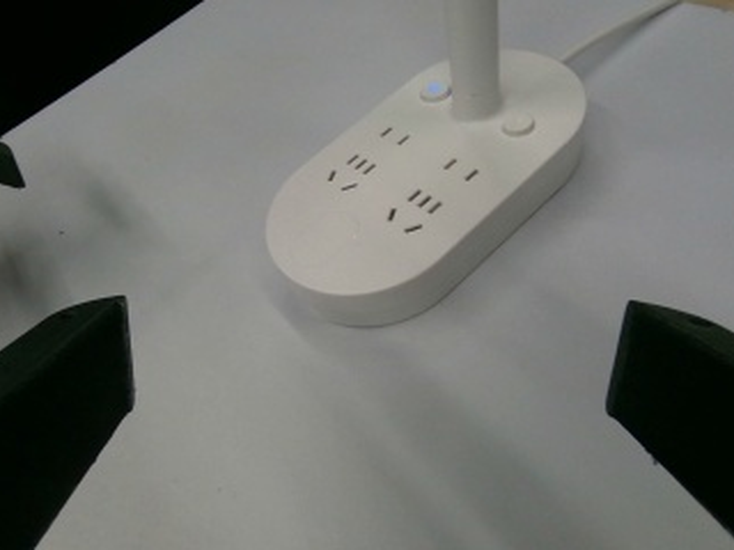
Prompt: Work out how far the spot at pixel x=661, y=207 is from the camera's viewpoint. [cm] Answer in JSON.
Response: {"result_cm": 24}

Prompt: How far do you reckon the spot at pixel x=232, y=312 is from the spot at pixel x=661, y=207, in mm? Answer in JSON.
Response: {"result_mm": 210}

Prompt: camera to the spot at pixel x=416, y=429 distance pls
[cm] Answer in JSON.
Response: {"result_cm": 20}

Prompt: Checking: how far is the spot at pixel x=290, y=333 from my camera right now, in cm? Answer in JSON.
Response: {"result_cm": 24}

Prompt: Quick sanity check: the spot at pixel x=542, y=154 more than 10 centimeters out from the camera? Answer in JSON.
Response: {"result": true}

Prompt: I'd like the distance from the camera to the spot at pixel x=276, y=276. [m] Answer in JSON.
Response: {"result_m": 0.27}

